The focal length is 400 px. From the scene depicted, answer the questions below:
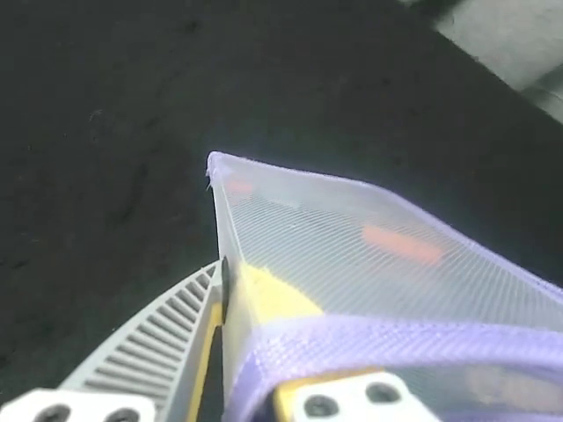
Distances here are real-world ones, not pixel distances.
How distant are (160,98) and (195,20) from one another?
0.240ft

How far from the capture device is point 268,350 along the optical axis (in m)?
0.085

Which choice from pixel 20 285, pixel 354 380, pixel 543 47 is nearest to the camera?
pixel 354 380

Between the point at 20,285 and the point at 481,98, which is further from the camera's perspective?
the point at 481,98

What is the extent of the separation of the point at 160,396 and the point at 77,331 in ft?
0.579

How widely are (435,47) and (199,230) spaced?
248 millimetres

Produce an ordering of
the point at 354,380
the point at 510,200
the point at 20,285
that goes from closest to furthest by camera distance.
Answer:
the point at 354,380 < the point at 20,285 < the point at 510,200

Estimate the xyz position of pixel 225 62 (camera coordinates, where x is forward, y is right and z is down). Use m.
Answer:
(0.298, -0.034, -0.106)

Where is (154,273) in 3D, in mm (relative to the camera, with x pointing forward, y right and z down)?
(246, -72, 42)

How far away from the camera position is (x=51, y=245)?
241 mm

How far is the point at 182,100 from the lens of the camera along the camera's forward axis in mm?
283

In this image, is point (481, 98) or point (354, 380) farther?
point (481, 98)

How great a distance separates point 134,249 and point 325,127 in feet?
0.522

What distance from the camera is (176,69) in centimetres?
28.9

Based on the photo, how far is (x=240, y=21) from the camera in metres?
0.311

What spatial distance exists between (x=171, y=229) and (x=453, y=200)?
20.2 centimetres

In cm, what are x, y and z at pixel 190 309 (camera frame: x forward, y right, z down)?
(10.5, -2.1, 2.7)

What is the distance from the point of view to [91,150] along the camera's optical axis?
262mm

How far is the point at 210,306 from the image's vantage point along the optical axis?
0.111 m

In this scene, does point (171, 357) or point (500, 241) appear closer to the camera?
point (171, 357)

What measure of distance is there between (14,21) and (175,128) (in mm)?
137

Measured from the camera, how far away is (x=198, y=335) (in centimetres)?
9.9

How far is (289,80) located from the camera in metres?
0.302
